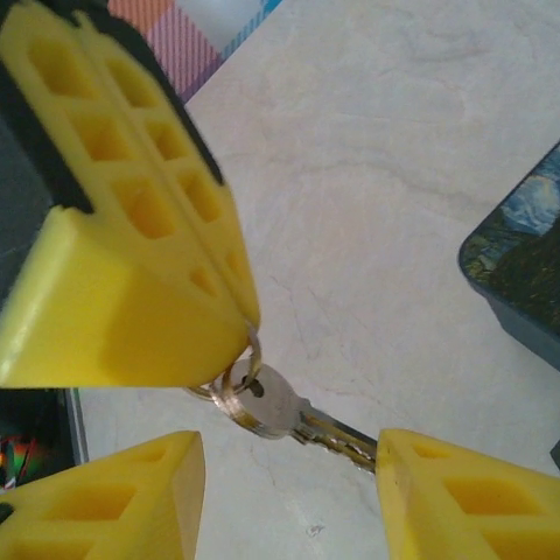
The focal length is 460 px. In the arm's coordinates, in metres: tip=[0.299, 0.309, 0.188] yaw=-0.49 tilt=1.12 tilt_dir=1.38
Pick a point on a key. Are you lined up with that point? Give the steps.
Key: at (267, 408)
Spot straight below the gripper: (288, 454)
Gap right in the image ≈ 0.002 m
Gap up in the image ≈ 0.005 m
Image right, in the arm's axes = (cos(yaw), sin(yaw)) = (cos(-0.49), sin(-0.49)) = (0.882, -0.471)
Image up, in the arm's axes = (-sin(yaw), cos(yaw)) = (0.471, 0.882)
Move = gap right · image right + gap up · image up = 0.002 · (0.882, -0.471) + 0.005 · (0.471, 0.882) = (0.004, 0.003) m
Target = tip + move = (0.299, 0.309) + (0.004, 0.003) = (0.303, 0.312) m
Length of the move = √(0.004² + 0.003²) = 0.005 m
Lined up (within 0.02 m)? 0.005 < 0.02, so yes
